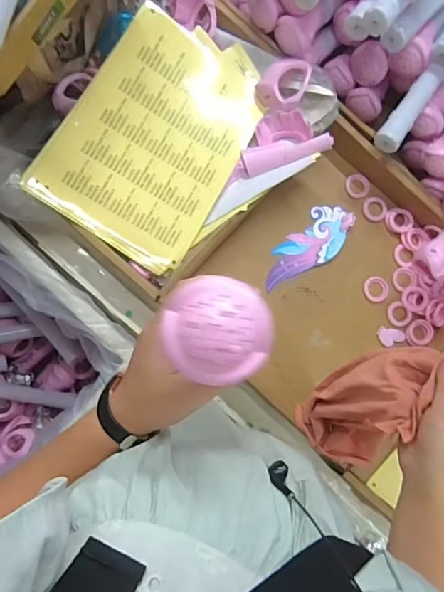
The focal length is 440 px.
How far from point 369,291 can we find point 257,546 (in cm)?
49.5

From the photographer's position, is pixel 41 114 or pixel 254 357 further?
pixel 41 114

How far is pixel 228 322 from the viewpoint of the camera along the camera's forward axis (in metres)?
0.21

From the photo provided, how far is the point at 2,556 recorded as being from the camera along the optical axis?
0.499 feet

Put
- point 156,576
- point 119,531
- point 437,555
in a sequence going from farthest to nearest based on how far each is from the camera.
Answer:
point 437,555, point 119,531, point 156,576

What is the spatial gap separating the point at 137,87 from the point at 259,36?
0.20 meters

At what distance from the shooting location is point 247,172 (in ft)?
2.10

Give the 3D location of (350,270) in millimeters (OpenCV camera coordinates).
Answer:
(194, -36, 681)

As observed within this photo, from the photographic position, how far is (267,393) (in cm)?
63.1

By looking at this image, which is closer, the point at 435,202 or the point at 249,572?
the point at 249,572

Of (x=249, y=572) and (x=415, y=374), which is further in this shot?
(x=415, y=374)

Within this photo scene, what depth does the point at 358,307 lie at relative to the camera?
0.67 meters

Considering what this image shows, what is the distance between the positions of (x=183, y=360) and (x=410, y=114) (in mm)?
551

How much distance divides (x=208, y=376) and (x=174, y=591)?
4.14 inches

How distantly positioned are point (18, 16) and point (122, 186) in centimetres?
21.0

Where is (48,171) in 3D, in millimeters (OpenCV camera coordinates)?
(-226, -160, 587)

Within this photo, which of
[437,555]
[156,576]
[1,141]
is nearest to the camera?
[156,576]

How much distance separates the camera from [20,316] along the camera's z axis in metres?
0.84

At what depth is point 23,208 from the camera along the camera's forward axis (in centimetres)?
60.2

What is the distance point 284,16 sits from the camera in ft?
2.06

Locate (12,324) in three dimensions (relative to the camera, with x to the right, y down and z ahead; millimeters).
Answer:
(-393, 54, 828)

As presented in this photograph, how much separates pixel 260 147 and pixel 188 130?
0.337 feet

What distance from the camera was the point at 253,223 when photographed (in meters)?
0.68
